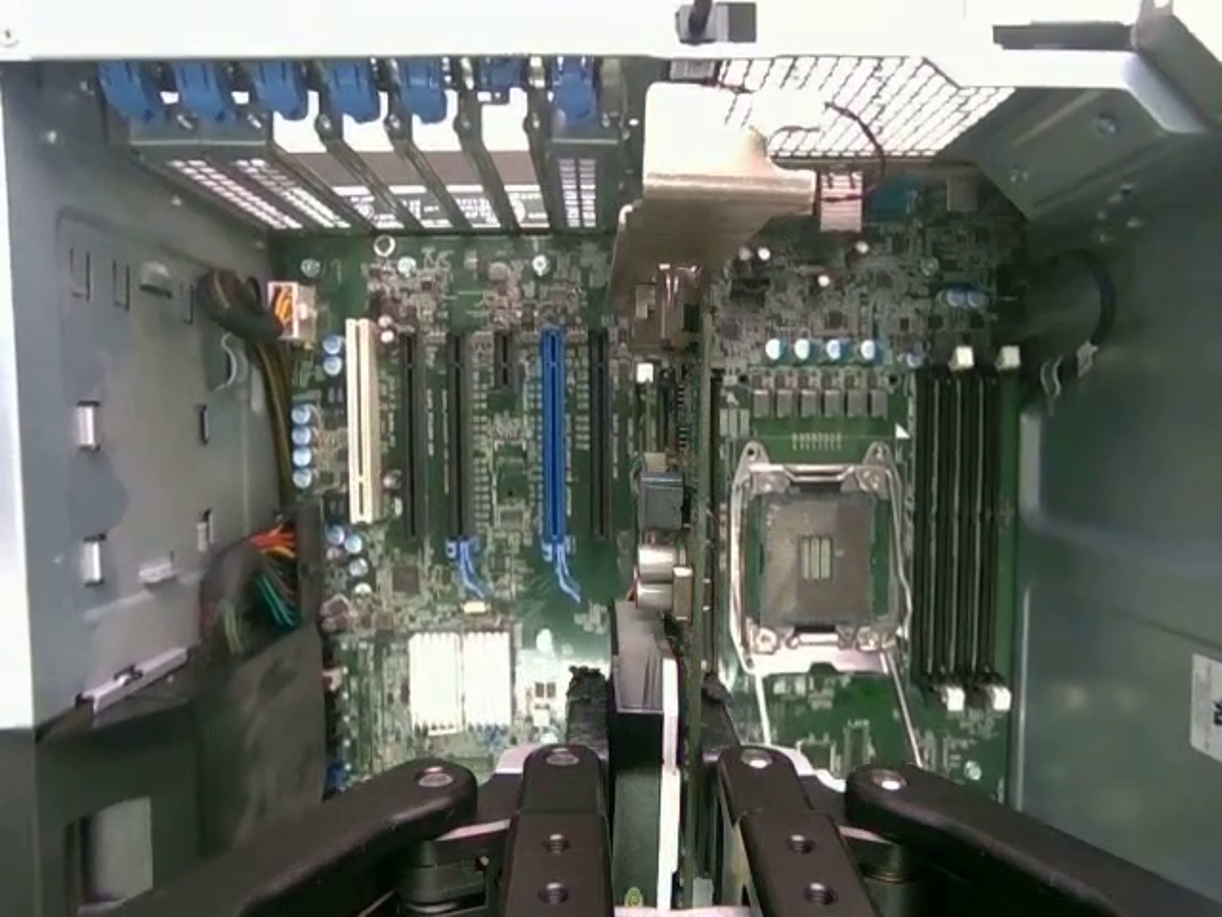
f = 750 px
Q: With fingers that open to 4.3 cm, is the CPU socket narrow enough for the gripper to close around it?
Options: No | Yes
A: No
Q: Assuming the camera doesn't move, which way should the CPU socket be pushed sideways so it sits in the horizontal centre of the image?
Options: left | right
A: left
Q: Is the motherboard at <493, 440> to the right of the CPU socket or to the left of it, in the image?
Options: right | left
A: left
